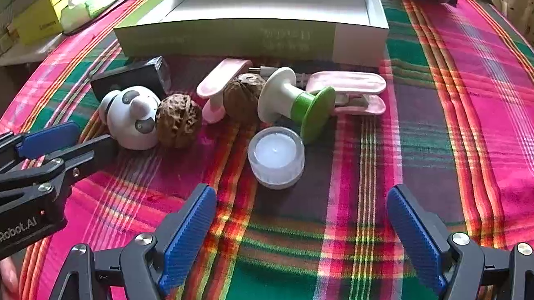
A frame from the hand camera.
Let me check the distance from the shallow green-and-white cardboard box at pixel (256,38) to the white candle at pixel (275,156). Answer in cm. 10.0 centimetres
What width must the gripper clear to close on the white candle at pixel (275,156)? Answer in cm. 2.7 centimetres
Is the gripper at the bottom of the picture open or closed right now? Open, with nothing between its jaws
Which is nearer to us in this shot, the white candle at pixel (275,156) or the shallow green-and-white cardboard box at pixel (256,38)? The white candle
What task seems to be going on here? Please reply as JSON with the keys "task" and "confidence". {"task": "robot grippers handling or sorting small objects on a table", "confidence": "medium"}
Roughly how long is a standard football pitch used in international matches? About 100 to 110 metres
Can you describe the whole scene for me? Black robot grippers with blue pads reach over a table covered in a colourful plaid cloth. A row of small items sits in the middle, including two walnuts, pale pink clips, a white-and-green spool-shaped object and a small round white item. Behind them is a shallow green-and-white cardboard box.
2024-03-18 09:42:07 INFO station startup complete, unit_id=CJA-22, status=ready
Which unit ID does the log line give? The unit ID in the log line is CJA-22.
